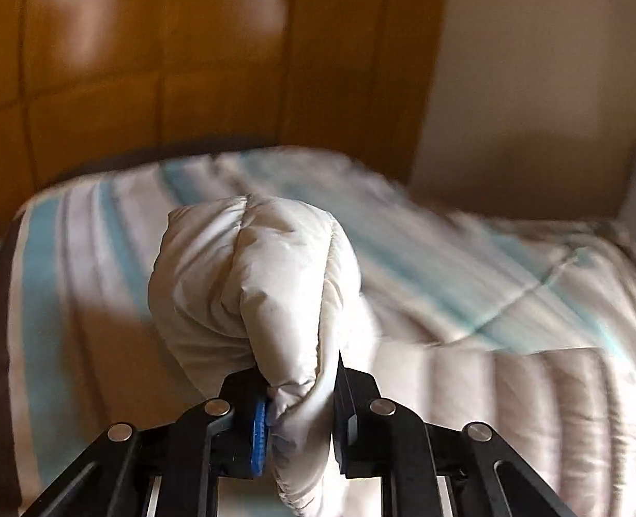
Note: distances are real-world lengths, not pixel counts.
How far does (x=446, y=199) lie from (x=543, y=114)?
0.631 m

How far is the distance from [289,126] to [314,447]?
1.061m

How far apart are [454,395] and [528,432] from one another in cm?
5.7

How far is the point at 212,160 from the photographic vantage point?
488 millimetres

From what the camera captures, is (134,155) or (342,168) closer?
(342,168)

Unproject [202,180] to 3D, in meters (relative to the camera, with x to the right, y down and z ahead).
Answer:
(-0.162, -0.112, 0.425)

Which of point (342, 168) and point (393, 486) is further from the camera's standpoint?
point (342, 168)

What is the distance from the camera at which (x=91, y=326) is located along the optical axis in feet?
0.660

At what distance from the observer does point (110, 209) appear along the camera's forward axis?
0.340 metres

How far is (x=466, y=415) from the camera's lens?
0.160m

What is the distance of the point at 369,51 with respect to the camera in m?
1.012

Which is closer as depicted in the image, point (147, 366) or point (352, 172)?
point (147, 366)

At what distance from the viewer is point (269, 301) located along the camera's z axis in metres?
0.084

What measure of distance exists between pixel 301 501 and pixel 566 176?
130.0 centimetres

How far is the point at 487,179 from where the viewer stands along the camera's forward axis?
1.206 m

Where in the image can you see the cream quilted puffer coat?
(257,286)

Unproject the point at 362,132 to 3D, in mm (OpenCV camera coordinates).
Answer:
(182, -507, 1214)

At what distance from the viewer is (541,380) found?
16.6 centimetres
